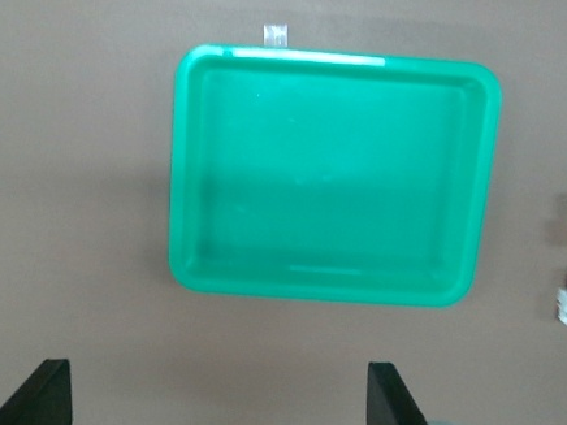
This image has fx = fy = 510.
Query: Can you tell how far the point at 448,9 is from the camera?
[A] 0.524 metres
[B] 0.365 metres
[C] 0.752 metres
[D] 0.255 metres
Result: A
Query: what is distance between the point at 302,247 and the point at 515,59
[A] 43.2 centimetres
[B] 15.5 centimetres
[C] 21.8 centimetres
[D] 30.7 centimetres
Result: D
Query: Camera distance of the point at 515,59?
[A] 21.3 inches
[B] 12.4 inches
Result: A
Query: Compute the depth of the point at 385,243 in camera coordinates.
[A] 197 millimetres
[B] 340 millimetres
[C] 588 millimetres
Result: C
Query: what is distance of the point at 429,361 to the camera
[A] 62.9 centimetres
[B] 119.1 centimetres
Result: A
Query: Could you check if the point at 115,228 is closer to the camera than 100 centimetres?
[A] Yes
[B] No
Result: A
